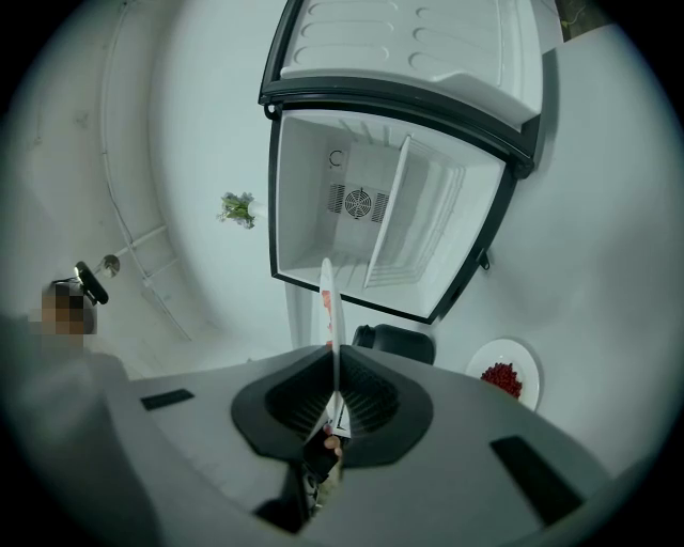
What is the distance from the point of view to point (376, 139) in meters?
0.310

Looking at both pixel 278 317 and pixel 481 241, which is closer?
pixel 481 241

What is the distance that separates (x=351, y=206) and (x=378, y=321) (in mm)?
975

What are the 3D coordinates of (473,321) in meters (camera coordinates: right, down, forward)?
(0.276, 0.105, 0.271)

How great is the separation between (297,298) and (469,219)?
1.350m

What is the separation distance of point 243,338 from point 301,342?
98.8 centimetres

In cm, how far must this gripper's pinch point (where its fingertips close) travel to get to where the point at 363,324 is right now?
126.4

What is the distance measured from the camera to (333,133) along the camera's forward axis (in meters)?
0.314

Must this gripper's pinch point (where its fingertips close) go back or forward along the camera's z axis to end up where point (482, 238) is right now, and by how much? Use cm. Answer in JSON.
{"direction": "forward", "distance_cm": 14.7}

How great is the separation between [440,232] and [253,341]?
2.474m

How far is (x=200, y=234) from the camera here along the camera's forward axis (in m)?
1.124

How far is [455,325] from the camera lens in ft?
1.076

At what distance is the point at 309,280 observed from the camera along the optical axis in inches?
16.55

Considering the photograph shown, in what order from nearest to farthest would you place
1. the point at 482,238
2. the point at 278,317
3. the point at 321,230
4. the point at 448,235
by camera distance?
the point at 482,238, the point at 448,235, the point at 321,230, the point at 278,317

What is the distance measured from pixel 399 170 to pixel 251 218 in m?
0.550

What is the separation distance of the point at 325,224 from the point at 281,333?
4.802ft

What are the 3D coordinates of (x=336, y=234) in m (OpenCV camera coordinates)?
(-0.017, -0.125, 0.555)

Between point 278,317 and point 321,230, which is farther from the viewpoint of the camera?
point 278,317

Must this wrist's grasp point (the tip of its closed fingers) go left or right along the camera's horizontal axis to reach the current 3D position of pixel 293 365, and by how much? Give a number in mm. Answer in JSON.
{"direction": "left", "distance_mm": 19}

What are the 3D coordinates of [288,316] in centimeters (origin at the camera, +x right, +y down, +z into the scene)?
(-47.0, 41.3, 136.7)

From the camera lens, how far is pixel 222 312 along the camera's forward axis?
5.920 feet

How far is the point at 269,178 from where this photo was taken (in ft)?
0.988

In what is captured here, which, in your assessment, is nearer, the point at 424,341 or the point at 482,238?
the point at 482,238

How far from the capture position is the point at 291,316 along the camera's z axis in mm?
1411

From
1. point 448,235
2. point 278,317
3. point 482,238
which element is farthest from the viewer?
point 278,317

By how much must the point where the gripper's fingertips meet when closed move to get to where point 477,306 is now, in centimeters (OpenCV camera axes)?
(29.1, 2.2, 16.7)

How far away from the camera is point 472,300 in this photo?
29.2 cm
